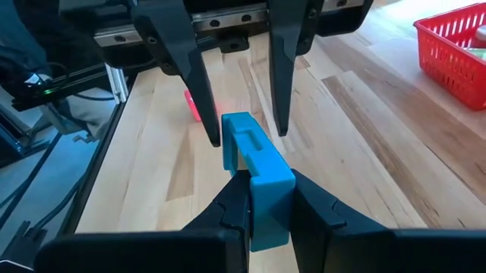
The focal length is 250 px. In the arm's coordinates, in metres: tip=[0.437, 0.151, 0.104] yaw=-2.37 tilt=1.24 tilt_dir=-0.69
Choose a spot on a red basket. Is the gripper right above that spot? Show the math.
Red basket: pixel (452, 67)
Where the gripper would land: (271, 177)
Error right in the image ≈ 0.175 m
Error up in the image ≈ 0.154 m
Image right, in the arm's axes = (cos(yaw), sin(yaw)) = (cos(-2.37), sin(-2.37)) = (-0.717, -0.697)
Image up, in the arm's axes = (-sin(yaw), cos(yaw)) = (0.697, -0.717)
Move = error right × image right + error up × image up = 0.175 × (-0.717, -0.697) + 0.154 × (0.697, -0.717) = (-0.018, -0.232) m
New position = tip + move = (0.437, 0.151) + (-0.018, -0.232) = (0.419, -0.081) m
Distance to move = √((-0.018)² + (-0.232)²) = 0.233 m
Lined up (within 0.02 m)? 0.233 ≥ 0.02, so no
